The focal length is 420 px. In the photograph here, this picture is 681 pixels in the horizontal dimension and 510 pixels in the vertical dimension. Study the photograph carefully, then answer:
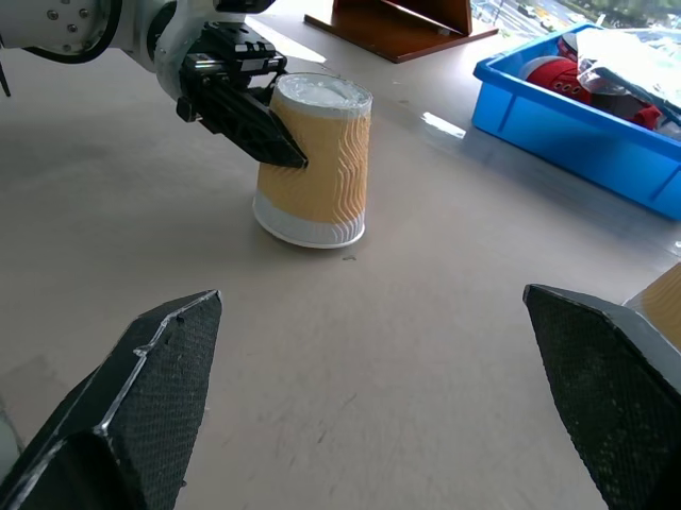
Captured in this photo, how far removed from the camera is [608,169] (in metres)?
0.378

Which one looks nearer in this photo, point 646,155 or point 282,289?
point 282,289

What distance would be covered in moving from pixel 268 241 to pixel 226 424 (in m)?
0.120

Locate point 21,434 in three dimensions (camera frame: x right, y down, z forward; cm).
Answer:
(-12.6, 7.2, 16.7)

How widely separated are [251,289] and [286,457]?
0.095m

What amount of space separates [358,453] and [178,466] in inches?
4.95

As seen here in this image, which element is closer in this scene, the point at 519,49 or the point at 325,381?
the point at 325,381

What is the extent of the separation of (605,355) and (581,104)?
0.368 m

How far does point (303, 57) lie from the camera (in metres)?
0.494

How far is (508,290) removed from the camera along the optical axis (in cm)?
26.9

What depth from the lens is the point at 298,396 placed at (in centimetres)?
19.8

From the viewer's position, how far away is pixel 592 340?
7.5 centimetres

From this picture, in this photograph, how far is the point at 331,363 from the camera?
213mm

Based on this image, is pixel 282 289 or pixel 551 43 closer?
pixel 282 289

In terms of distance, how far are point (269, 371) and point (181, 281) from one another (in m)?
0.075

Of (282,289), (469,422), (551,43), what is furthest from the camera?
(551,43)

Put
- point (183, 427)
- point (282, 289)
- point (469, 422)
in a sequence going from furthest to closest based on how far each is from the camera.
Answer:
point (282, 289) > point (469, 422) > point (183, 427)

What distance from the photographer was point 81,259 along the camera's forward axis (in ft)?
0.761

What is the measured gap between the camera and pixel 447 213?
0.321 m

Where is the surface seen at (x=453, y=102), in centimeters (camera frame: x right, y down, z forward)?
(13.5, -17.4, 47.2)

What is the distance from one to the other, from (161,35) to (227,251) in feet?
0.465

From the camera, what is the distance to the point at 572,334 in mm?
81

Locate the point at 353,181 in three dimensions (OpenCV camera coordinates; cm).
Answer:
(1.1, -4.5, 25.2)
